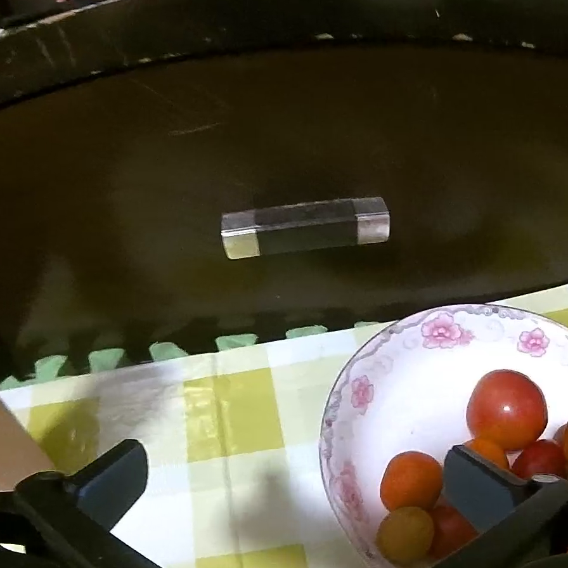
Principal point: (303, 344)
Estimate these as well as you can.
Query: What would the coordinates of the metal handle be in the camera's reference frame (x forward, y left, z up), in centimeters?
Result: (24.5, -3.0, 6.3)
